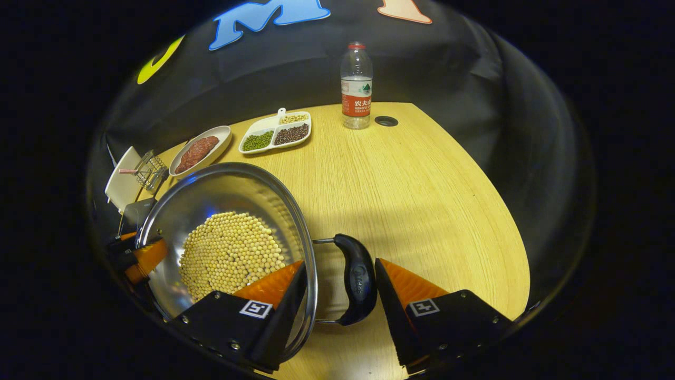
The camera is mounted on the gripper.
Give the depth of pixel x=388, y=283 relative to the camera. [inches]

Approx. 3.9 inches

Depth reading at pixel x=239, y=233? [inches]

Approx. 7.5 inches

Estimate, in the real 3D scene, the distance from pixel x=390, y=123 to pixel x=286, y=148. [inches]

Approx. 9.5 inches

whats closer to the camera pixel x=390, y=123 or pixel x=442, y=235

Pixel x=442, y=235

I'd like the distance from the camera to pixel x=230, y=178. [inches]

Approx. 7.1 inches

